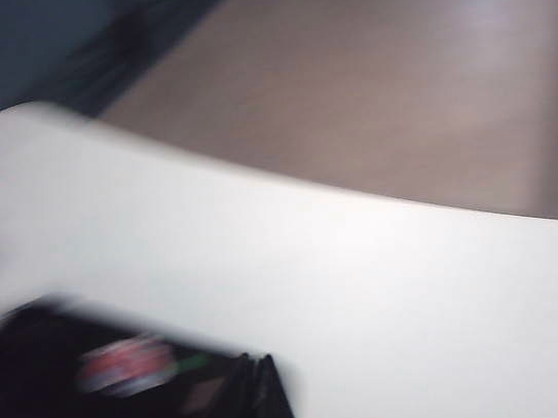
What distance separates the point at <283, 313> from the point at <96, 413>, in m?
0.14 metres
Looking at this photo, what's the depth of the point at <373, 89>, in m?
1.80 metres
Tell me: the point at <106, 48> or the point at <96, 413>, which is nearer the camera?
The point at <96, 413>
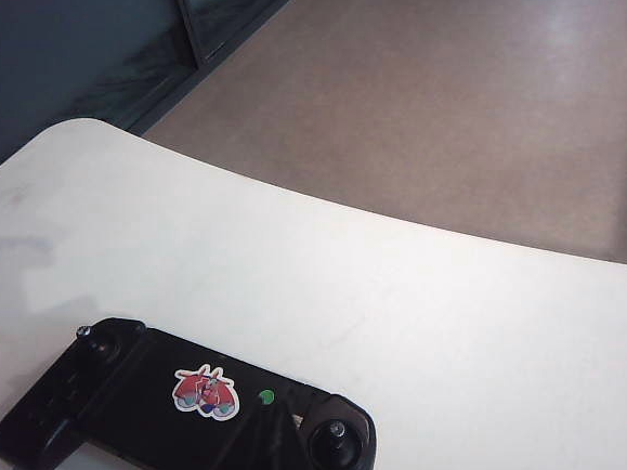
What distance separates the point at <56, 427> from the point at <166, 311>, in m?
0.12 metres
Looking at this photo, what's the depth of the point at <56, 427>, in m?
0.30 metres
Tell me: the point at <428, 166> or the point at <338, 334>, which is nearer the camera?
The point at <338, 334>
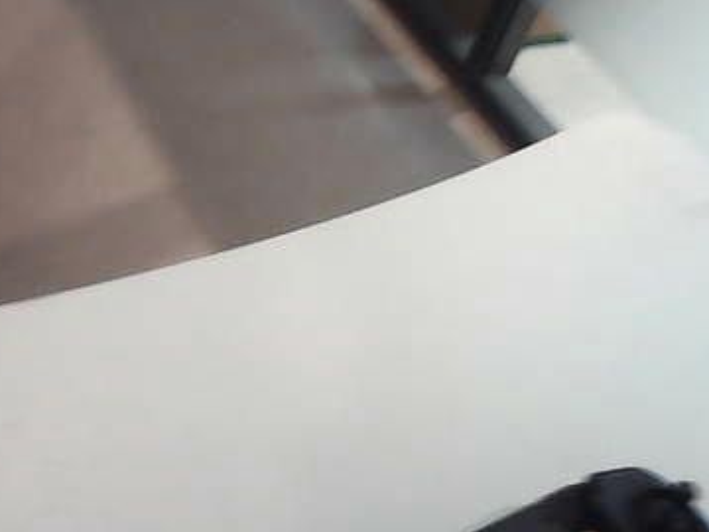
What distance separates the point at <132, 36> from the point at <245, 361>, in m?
1.55 metres
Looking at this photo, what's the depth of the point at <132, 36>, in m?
1.84 metres
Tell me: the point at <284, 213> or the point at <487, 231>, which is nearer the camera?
The point at <487, 231>
